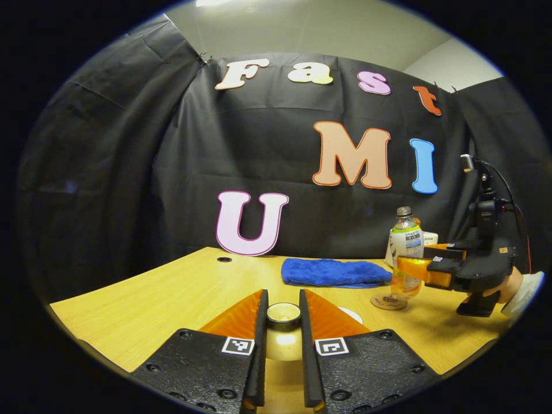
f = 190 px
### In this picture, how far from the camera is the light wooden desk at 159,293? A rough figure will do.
About 30 centimeters.

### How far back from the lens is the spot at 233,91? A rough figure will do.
About 84 centimeters.

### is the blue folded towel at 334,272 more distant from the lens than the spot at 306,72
No.

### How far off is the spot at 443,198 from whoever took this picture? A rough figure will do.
About 66 centimeters.

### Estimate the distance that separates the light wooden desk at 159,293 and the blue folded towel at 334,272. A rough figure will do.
About 47 centimeters.

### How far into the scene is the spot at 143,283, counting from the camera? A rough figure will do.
About 32 centimeters.

